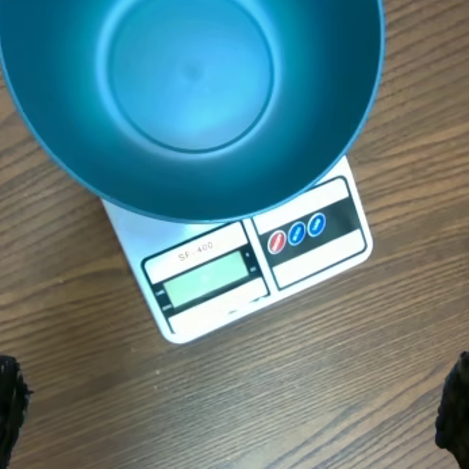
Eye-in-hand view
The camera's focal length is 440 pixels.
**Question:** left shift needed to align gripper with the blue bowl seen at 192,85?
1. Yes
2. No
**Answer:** 1

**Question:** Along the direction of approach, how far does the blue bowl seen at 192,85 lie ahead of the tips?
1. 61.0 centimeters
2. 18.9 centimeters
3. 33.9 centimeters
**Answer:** 2

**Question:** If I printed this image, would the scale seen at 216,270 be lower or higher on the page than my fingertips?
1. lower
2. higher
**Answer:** 2

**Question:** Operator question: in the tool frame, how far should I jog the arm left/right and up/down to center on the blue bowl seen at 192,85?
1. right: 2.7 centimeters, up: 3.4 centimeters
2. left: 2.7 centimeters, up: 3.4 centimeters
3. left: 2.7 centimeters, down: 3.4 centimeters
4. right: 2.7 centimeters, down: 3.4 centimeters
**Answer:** 2

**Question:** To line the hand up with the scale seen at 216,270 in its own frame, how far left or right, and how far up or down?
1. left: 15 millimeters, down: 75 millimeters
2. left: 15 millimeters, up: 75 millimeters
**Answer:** 1

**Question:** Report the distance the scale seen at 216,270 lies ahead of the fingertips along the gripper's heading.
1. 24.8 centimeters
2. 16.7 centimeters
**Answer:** 2

